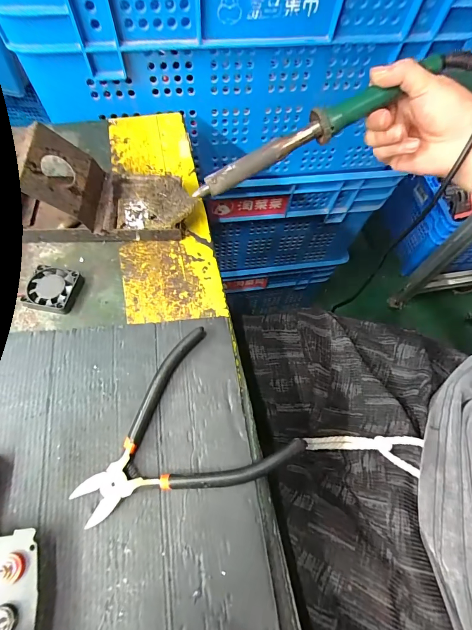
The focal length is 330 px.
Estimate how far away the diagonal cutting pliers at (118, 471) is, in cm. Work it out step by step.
Edge pixels: (69, 498), (307, 444)
True size parallel to the image plane ≈ 17.8 cm
Size in the image = √((307 − 69)² + (498 − 444)²) = 244 px
Depth = focal length × true size ÷ size in the image = 330 × 17.8 ÷ 244 = 24.1 cm
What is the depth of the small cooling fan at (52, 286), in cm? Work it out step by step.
Edge pixels: (27, 284), (78, 294)
True size parallel to the image plane ≈ 4.7 cm
Size in the image = √((78 − 27)² + (294 − 284)²) = 52 px
Depth = focal length × true size ÷ size in the image = 330 × 4.7 ÷ 52 = 29.8 cm
